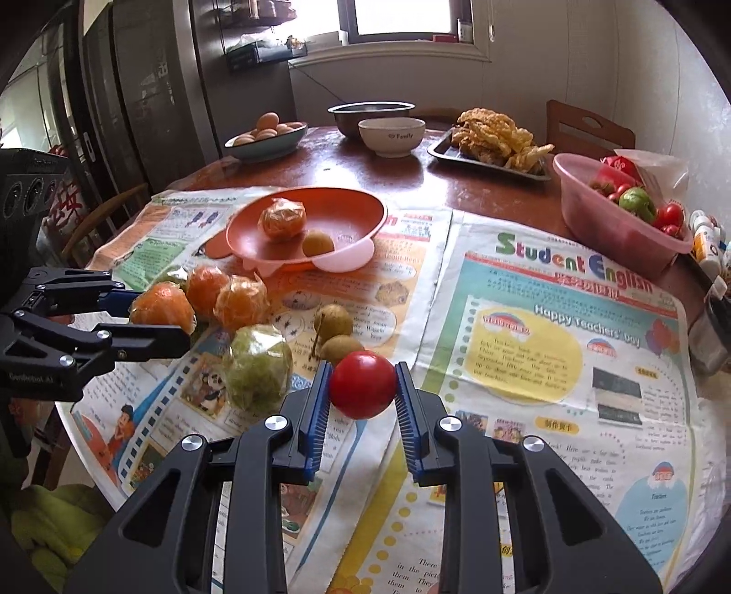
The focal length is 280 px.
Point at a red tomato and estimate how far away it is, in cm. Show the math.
Position in the image: (364, 382)
Endpoints: (342, 412), (383, 357)
Size in pixels = sqrt((383 - 342)^2 + (412 - 357)^2) = 69 px
True size ≈ 2.8 cm
Depth = focal length * true size / size in pixels = 280 * 2.8 / 69 = 11.4 cm
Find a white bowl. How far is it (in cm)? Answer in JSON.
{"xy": [389, 137], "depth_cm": 38.0}
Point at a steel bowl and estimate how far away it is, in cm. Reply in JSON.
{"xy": [348, 114], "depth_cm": 46.2}
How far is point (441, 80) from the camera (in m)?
0.879
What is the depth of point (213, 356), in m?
0.177
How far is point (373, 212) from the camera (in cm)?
25.4
